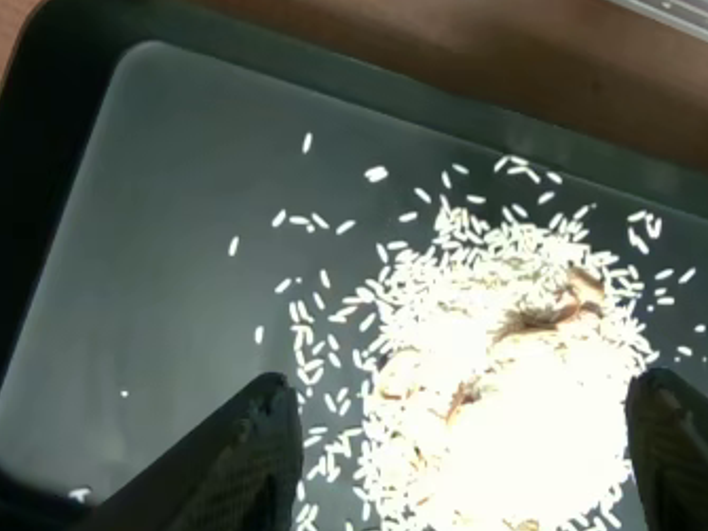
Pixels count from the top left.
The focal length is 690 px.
Q1. what sideways move puts the gripper in line with the black tray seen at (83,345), in cm?
A1. left by 12.8

